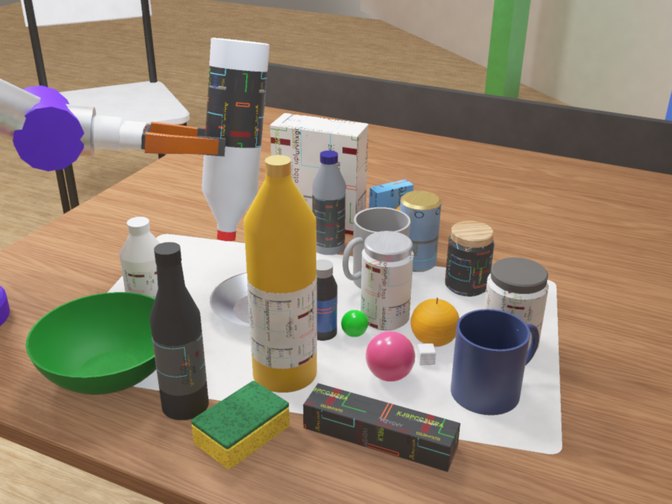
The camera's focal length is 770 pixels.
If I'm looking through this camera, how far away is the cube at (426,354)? The camera is 1053 millimetres from the cube at (426,354).
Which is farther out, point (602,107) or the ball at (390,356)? Farther: point (602,107)
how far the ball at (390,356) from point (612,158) Around 927 millimetres, point to point.
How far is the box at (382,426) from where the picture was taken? Close to 899 millimetres.
